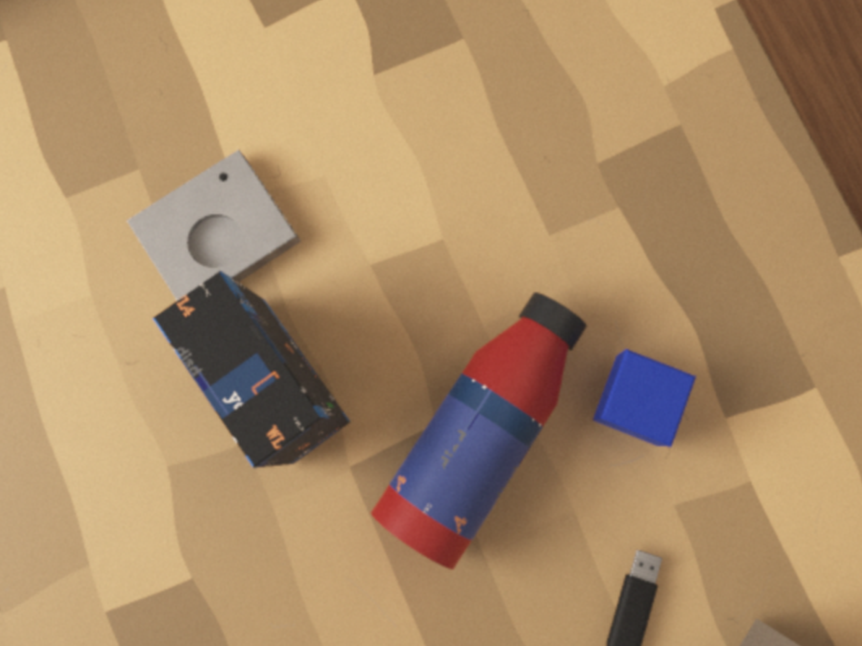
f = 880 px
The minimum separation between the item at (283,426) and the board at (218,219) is 1.5 centimetres.
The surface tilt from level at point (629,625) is 1°.
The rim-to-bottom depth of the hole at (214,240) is 0.5 centimetres.
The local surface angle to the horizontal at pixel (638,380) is 0°.
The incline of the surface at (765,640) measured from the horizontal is 90°.
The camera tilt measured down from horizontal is 81°.
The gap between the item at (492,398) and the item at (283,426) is 3.4 centimetres.
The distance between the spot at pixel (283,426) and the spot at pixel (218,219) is 13.5 centimetres.
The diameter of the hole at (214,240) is 2.7 centimetres.
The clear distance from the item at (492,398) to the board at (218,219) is 10.7 centimetres.
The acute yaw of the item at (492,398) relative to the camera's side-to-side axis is 56°.
